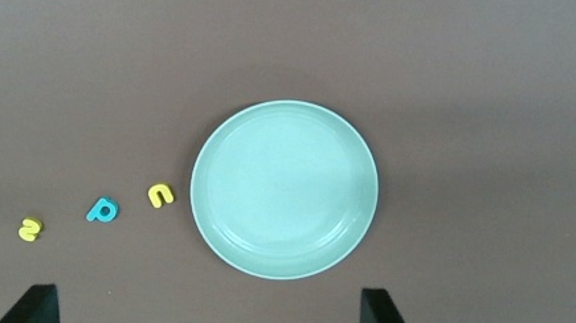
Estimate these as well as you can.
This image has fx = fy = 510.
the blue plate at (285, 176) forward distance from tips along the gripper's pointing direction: 39.0 cm.
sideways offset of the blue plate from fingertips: Right 5.5 cm.
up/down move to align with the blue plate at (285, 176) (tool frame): Down 5.5 cm.
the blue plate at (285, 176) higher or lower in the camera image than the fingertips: Higher.
